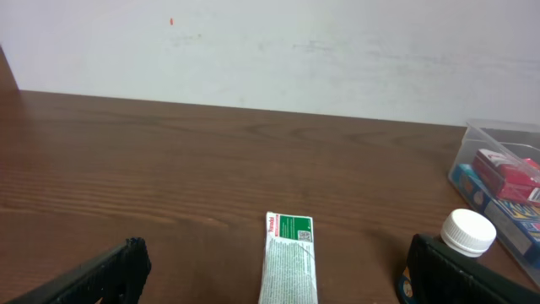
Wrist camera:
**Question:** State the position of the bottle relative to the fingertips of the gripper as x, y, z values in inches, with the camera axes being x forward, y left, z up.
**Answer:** (3.8, -5.5, -1.0)

